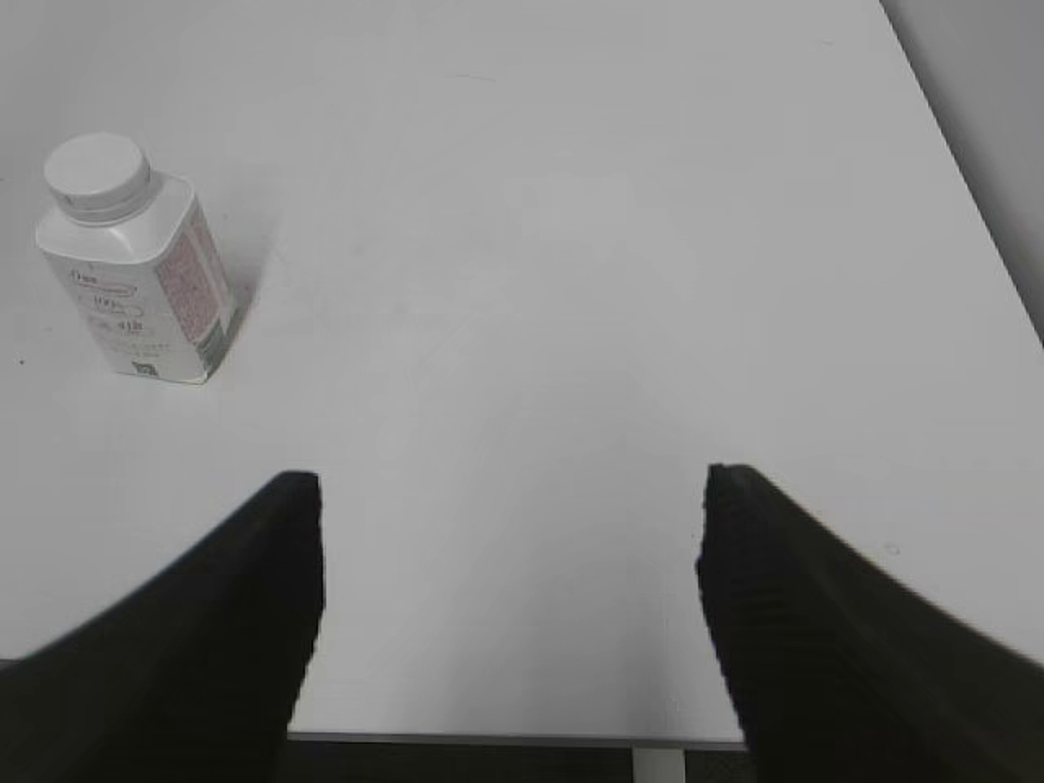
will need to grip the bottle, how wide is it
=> 0.070 m
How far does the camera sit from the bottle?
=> 0.361 m
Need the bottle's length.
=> 0.127 m
